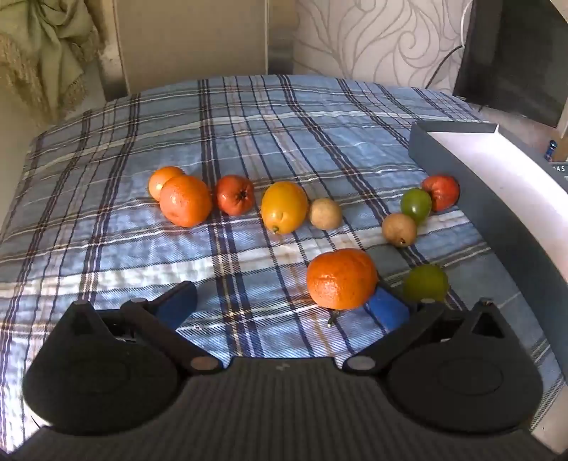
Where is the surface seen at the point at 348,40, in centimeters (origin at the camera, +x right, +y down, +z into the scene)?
(14.8, -41.8, 49.1)

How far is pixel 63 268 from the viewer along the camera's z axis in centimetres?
15.5

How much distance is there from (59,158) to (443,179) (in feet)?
1.529

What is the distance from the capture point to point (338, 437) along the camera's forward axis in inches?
1.39

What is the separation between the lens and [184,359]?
63 mm

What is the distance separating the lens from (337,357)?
0.121 m

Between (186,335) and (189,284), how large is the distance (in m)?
0.029

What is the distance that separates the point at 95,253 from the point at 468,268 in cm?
28.2

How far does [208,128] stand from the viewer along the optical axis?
11.90 inches

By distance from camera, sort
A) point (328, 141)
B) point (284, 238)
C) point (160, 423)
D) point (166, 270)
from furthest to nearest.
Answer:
point (328, 141)
point (284, 238)
point (166, 270)
point (160, 423)

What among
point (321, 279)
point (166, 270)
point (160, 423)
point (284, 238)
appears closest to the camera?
point (160, 423)

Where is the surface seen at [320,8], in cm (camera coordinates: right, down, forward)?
(7.8, -45.8, 42.6)

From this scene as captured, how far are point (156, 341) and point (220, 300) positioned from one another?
84mm

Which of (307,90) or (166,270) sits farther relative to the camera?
(307,90)

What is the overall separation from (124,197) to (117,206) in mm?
12

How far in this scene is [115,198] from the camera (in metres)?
0.213

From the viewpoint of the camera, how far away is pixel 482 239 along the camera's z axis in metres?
0.182

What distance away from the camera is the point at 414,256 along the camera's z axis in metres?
0.174

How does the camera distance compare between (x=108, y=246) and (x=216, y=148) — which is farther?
(x=216, y=148)

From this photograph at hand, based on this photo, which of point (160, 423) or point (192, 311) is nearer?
point (160, 423)

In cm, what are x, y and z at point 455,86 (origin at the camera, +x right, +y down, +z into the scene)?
(46.4, -36.9, 53.7)

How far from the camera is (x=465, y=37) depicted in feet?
1.450

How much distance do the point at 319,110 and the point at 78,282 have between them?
0.349 m
